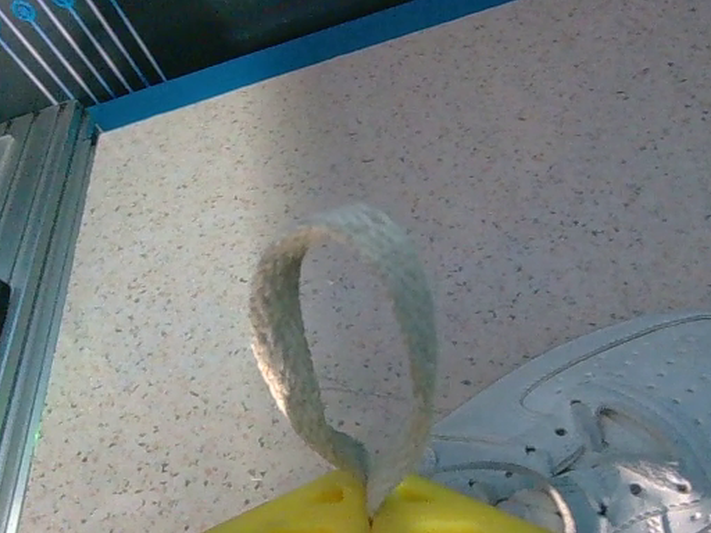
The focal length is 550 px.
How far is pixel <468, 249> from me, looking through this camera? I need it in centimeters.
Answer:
32 cm.
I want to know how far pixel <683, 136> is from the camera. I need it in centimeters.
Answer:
32 cm.
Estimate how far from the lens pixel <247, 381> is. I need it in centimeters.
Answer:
31 cm.
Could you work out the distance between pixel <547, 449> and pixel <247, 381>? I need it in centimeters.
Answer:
18 cm.
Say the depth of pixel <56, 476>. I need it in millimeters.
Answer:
304 mm.
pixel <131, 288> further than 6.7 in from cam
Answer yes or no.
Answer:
Yes.
